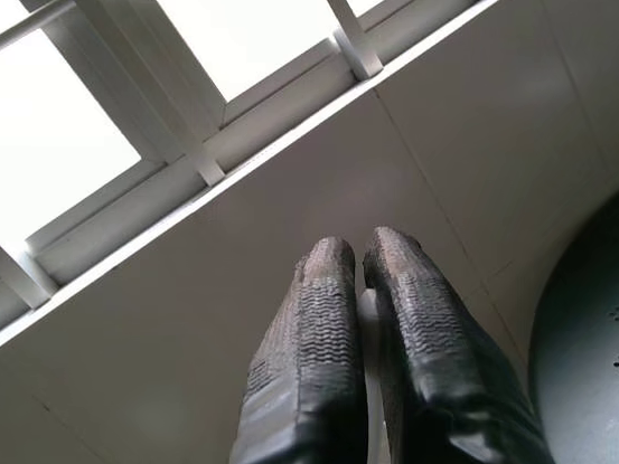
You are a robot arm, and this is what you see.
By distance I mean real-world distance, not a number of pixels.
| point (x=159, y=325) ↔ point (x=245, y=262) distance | 0.090 meters |
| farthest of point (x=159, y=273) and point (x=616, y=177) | point (x=616, y=177) |
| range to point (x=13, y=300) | 0.442 meters |
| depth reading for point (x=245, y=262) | 0.400 meters |
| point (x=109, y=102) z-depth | 0.437 meters |
